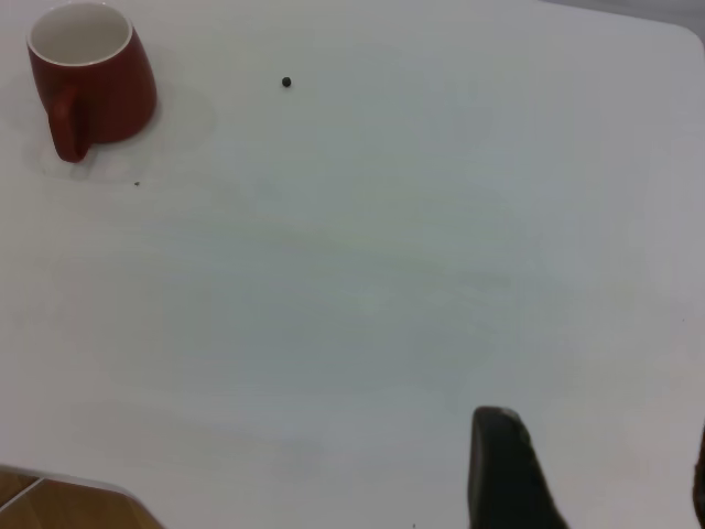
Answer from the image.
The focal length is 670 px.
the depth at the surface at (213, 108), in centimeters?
60.4
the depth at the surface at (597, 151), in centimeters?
59.6
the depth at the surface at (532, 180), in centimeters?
57.5
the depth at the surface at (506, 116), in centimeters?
61.4
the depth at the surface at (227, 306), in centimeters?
50.0
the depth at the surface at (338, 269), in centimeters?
52.1
